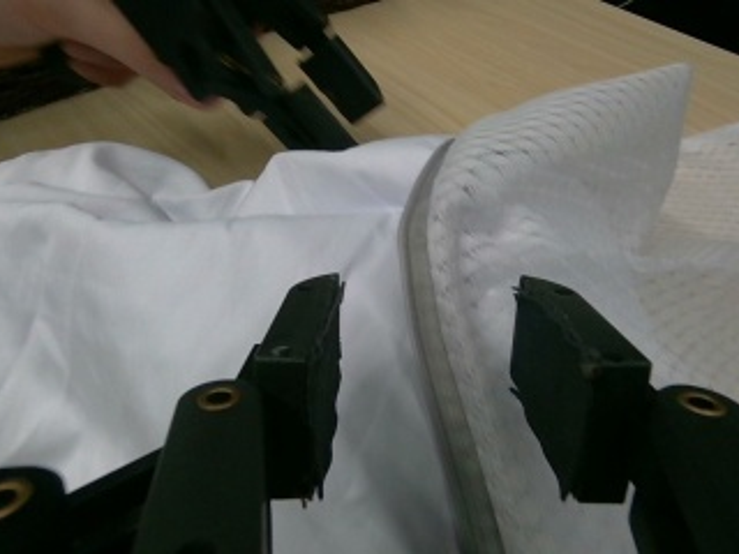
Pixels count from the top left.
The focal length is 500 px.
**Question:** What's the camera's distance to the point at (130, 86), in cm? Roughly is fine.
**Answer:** 34

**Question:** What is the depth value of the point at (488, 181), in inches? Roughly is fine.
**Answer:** 5

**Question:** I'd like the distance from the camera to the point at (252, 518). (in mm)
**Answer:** 50

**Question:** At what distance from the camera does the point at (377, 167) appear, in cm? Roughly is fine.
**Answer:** 22

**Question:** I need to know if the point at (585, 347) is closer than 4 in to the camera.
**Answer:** Yes.

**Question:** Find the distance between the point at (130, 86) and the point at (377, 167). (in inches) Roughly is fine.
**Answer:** 9

